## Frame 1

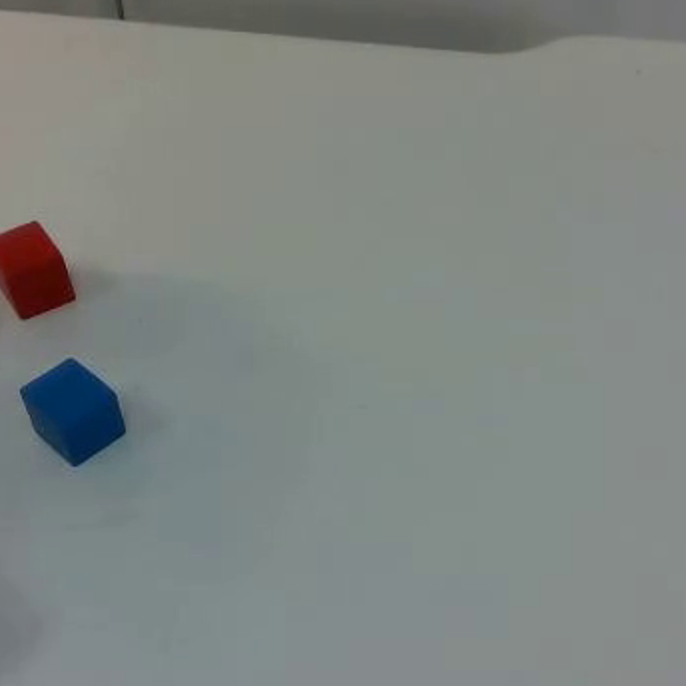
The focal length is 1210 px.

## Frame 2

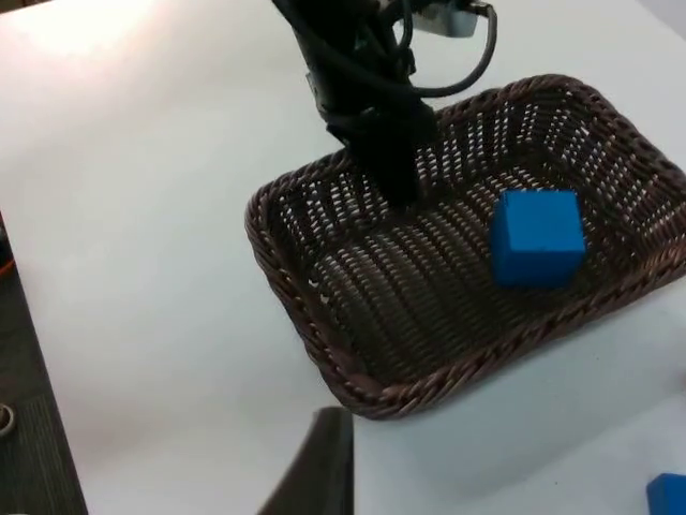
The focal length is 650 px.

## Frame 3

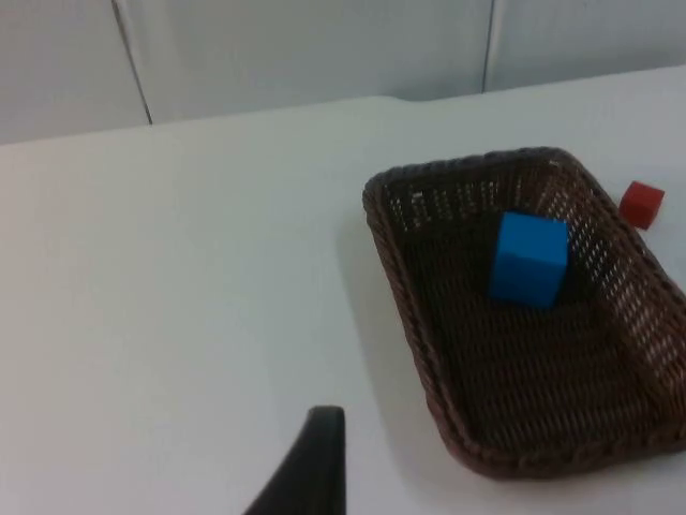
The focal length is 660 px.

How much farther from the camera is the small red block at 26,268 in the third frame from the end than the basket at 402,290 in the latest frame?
9.8 cm
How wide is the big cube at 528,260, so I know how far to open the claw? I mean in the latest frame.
5.1 cm
